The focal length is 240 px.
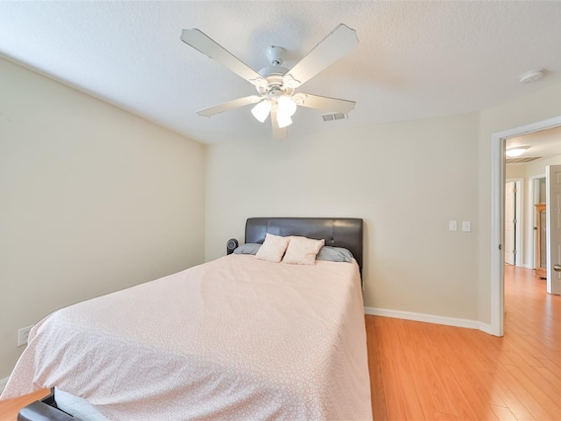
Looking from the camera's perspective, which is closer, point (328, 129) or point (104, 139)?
point (104, 139)

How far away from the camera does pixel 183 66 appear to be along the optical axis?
1741mm

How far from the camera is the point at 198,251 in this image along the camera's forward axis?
3.65 meters

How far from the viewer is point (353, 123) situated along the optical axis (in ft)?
9.66

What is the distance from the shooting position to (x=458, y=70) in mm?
1855

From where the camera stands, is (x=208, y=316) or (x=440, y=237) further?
(x=440, y=237)

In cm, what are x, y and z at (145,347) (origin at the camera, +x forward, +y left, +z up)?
(105, 60, -60)

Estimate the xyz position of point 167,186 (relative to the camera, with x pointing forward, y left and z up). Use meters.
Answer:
(3.06, 1.46, 0.31)

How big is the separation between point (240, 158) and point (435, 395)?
3.25 meters

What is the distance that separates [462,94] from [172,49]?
2.44m

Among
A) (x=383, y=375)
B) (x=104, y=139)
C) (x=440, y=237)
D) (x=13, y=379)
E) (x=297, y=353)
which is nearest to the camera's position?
(x=297, y=353)

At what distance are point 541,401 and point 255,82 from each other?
278 centimetres

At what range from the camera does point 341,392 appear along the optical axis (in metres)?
0.95

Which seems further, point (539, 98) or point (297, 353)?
point (539, 98)

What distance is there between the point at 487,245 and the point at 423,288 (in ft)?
2.53

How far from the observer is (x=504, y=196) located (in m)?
2.52

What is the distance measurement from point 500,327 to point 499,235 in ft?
2.98

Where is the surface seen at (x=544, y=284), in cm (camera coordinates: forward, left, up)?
(415, -435, -121)

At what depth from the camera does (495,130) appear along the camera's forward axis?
2.51 m

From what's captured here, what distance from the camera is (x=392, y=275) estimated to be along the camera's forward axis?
2.94 m

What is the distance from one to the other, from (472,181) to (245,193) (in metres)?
2.75

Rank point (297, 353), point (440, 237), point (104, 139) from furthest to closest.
1. point (440, 237)
2. point (104, 139)
3. point (297, 353)

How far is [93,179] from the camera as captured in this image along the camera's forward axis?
2189mm
